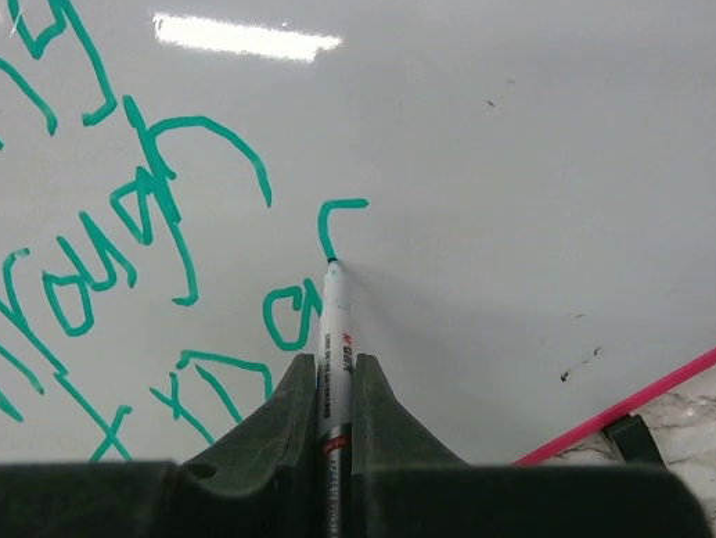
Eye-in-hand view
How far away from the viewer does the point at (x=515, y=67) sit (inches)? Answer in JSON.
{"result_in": 6.7}
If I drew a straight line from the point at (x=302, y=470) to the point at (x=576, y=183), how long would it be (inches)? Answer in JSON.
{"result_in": 5.5}
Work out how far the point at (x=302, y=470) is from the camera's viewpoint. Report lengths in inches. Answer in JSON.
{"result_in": 3.3}
